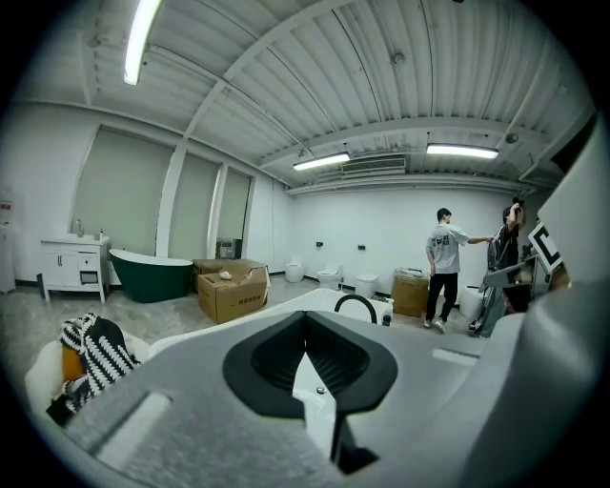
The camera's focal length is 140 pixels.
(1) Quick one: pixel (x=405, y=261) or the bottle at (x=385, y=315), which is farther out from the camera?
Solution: The farther one is pixel (x=405, y=261).
